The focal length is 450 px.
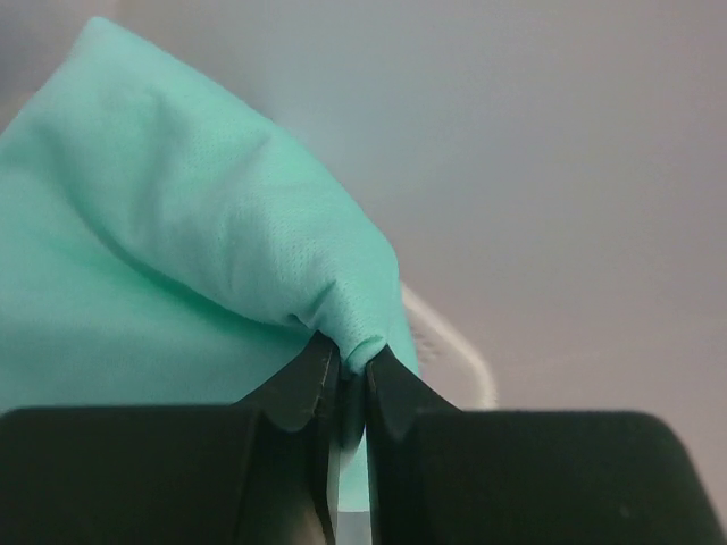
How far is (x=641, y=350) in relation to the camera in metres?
0.282

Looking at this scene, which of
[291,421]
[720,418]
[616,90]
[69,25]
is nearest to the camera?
[291,421]

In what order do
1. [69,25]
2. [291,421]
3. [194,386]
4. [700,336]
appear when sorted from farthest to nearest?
[700,336]
[69,25]
[194,386]
[291,421]

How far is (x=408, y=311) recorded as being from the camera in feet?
1.059

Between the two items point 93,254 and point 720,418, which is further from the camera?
point 720,418

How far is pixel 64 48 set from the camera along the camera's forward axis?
0.229m

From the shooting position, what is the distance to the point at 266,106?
0.879 ft

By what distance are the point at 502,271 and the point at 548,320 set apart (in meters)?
0.051

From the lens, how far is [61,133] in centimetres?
16.8

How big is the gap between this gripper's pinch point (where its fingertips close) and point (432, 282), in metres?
0.183

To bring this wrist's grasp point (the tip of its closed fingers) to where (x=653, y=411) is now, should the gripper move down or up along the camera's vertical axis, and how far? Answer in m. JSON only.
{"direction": "down", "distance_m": 0.079}

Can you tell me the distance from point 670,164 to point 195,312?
21.2 centimetres

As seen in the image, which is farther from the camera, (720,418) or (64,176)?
(720,418)

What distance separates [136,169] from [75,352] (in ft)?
0.229

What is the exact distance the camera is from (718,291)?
229 mm

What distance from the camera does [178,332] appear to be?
0.163 m

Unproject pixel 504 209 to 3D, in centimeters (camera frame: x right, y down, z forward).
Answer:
(8.5, -3.8, 25.1)

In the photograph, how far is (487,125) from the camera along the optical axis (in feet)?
0.718

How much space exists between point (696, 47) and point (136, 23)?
28.2 centimetres

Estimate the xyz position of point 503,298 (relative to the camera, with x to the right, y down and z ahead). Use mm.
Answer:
(101, 14, 303)

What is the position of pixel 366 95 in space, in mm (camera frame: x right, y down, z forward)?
(6, -96, 235)

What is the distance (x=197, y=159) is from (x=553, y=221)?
7.33 inches

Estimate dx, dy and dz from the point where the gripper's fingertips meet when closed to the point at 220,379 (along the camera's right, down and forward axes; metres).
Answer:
(-0.046, 0.018, 0.007)

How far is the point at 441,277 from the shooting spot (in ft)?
1.031

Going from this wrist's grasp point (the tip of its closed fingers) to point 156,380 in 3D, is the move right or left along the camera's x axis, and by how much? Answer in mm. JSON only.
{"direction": "left", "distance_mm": 69}

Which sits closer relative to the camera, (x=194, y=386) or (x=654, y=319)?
(x=194, y=386)

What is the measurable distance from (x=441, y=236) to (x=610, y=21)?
0.146 m
